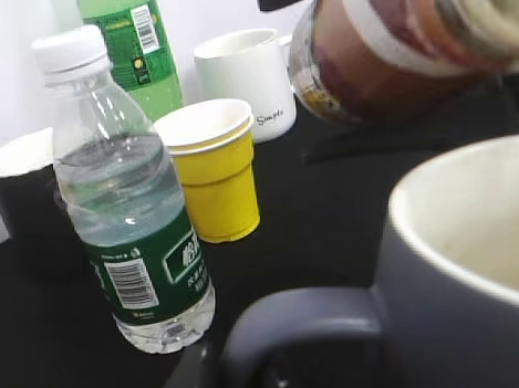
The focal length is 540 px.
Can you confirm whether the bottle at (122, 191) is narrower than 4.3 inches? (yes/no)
yes
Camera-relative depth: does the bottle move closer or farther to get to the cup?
farther
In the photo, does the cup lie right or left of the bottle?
right
